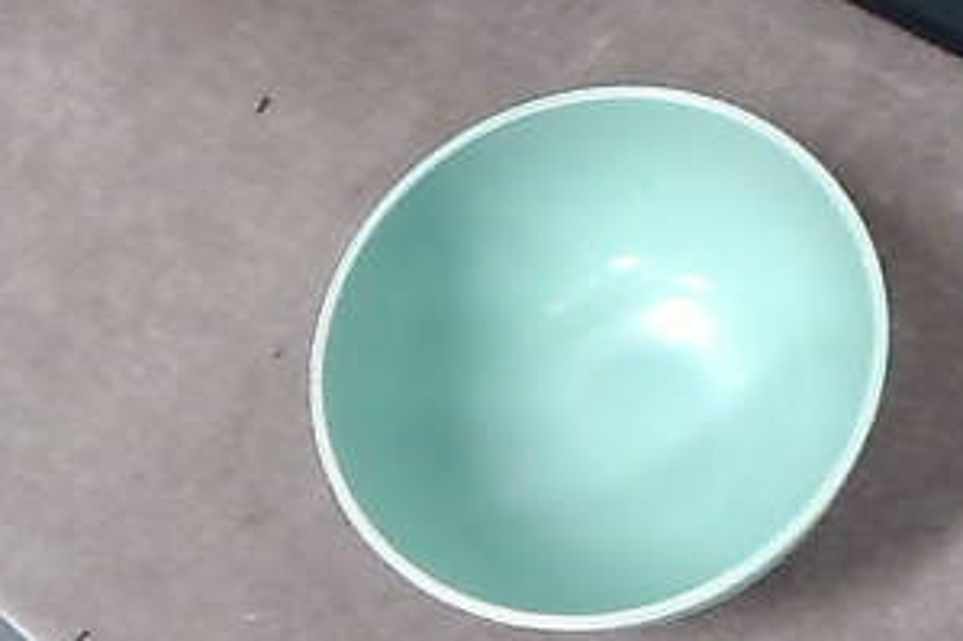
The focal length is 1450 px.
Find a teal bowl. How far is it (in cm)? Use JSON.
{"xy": [603, 336], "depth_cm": 35.5}
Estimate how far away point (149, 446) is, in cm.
38.8
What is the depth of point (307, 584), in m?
0.363
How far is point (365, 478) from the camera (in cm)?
31.6
